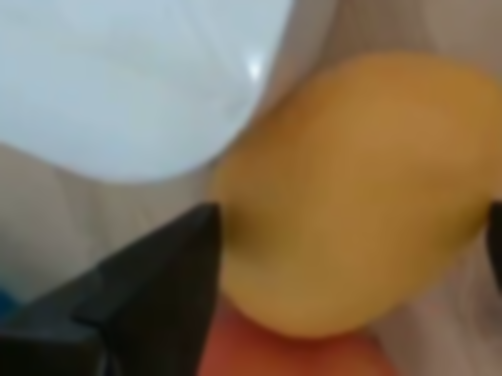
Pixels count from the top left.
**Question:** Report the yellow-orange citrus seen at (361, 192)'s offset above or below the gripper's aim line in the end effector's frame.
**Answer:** 9 mm up

